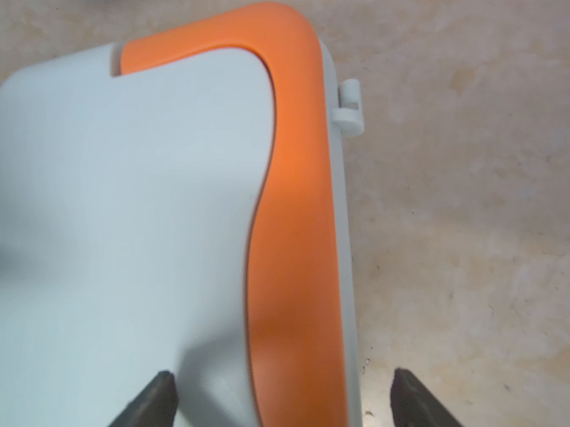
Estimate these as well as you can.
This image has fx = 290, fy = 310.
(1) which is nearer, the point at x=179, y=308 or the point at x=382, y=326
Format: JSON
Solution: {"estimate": "point at x=179, y=308"}
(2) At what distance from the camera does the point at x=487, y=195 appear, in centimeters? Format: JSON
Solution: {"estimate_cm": 20.5}
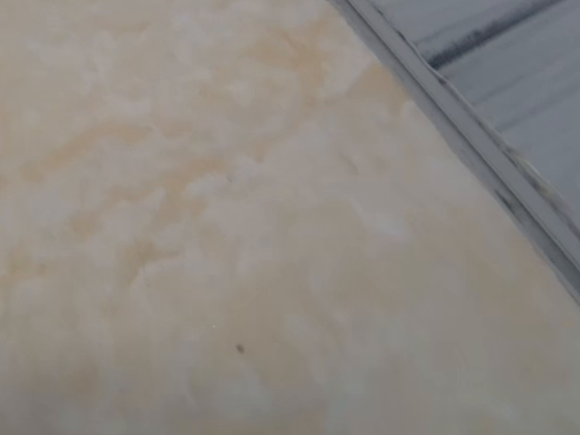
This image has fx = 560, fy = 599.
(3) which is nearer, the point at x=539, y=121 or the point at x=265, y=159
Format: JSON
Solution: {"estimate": "point at x=265, y=159"}
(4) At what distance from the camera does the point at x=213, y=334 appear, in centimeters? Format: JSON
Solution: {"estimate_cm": 17.8}
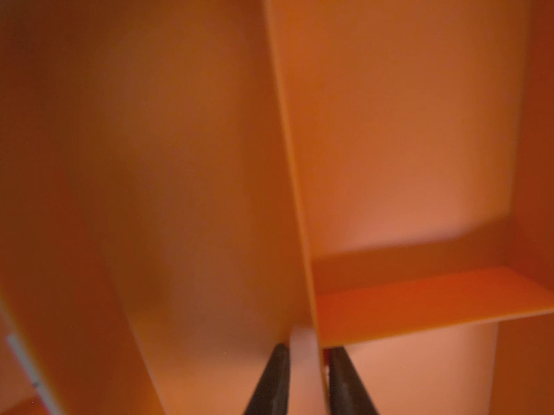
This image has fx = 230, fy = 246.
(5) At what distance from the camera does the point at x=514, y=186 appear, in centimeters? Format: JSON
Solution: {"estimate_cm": 7.8}
